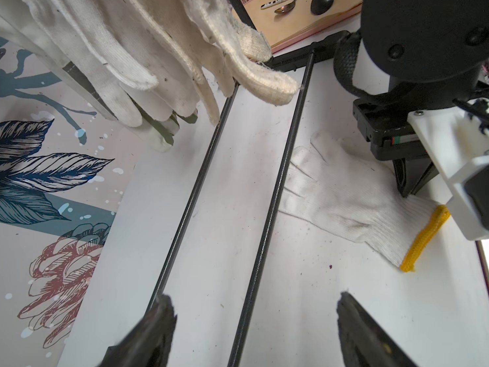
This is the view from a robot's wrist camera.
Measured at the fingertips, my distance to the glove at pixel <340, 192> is 226 millimetres.
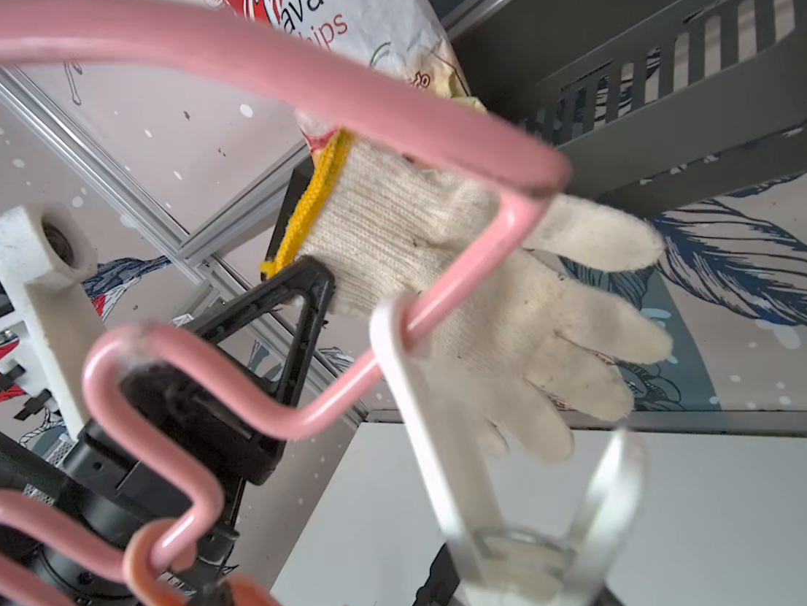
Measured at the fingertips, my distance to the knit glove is 145 millimetres.
